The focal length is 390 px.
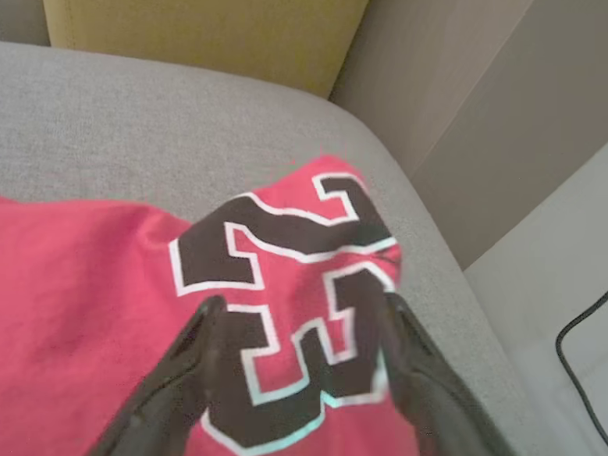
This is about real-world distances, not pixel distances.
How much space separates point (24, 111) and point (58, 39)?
0.709 ft

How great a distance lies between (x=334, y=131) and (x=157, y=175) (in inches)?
6.63

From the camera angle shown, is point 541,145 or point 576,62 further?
point 541,145

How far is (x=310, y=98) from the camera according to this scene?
37.2 centimetres

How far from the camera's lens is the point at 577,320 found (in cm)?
45.4

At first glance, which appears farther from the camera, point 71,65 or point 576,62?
point 576,62

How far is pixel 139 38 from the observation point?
0.367 meters

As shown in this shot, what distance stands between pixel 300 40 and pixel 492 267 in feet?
1.350

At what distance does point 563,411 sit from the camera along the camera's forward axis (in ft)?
1.487

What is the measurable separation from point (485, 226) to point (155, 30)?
44.9cm

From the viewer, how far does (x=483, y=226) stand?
0.527m

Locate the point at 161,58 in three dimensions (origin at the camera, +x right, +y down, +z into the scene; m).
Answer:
(-0.136, -0.161, 0.383)

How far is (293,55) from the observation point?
0.426 metres

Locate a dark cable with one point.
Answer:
(591, 410)

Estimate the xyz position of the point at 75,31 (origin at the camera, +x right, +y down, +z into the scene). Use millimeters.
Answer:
(-209, -179, 364)

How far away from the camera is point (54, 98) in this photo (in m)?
0.236

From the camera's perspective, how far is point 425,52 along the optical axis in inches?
14.96

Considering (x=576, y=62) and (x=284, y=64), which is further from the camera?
(x=284, y=64)
